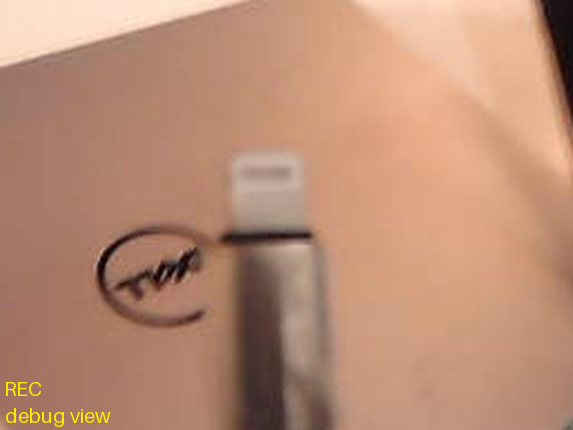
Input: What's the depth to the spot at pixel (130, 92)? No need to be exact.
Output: About 0.38 m.
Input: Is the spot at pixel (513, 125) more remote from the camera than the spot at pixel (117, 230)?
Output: Yes.
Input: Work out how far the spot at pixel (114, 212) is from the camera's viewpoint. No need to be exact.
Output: About 0.34 m.
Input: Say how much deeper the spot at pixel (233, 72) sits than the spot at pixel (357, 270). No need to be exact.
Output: About 0.06 m.
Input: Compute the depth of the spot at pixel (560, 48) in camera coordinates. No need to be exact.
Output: About 0.37 m.
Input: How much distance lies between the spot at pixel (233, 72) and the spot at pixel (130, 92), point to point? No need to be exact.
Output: About 0.04 m.
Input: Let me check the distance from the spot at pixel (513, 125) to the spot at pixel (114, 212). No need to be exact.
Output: About 0.19 m.
